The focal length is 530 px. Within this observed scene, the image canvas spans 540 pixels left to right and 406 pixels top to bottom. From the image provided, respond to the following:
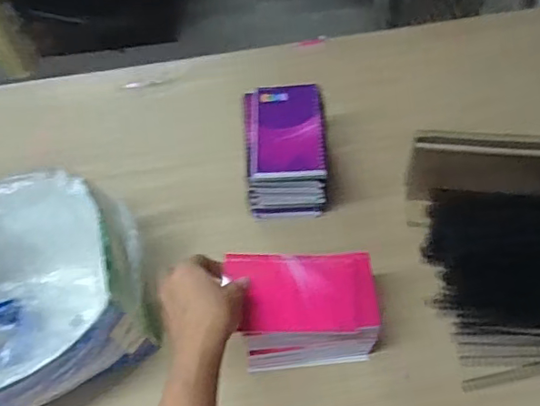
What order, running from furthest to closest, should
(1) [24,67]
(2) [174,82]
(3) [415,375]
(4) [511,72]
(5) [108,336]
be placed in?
(1) [24,67] → (4) [511,72] → (2) [174,82] → (3) [415,375] → (5) [108,336]

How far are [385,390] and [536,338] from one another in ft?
0.584

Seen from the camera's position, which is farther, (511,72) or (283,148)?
(511,72)

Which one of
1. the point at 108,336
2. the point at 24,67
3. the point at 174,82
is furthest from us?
the point at 24,67

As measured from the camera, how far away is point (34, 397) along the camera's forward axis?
1.622 feet

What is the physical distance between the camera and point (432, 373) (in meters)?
0.576

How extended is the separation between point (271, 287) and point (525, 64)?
0.757 meters

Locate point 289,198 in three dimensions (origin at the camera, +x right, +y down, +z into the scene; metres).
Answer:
(0.024, -0.005, 0.664)

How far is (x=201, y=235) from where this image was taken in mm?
699

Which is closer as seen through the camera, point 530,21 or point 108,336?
point 108,336

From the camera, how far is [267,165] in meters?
0.607

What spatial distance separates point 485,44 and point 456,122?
164 mm

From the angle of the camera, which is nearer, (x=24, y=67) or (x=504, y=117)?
(x=504, y=117)

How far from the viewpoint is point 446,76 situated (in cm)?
109.8

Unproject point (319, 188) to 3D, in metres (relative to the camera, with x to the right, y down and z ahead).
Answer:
(0.059, -0.017, 0.636)

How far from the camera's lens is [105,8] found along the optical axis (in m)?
2.592

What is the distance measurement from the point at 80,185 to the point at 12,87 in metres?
0.364

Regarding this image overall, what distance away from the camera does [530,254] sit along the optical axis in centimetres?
60.4

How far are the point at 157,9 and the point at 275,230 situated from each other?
226.9cm

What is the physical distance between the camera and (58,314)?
0.635m

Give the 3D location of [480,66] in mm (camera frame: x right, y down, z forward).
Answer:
(421, -272, 1057)

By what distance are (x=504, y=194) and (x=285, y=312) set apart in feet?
0.977

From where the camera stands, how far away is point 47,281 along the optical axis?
0.662 meters
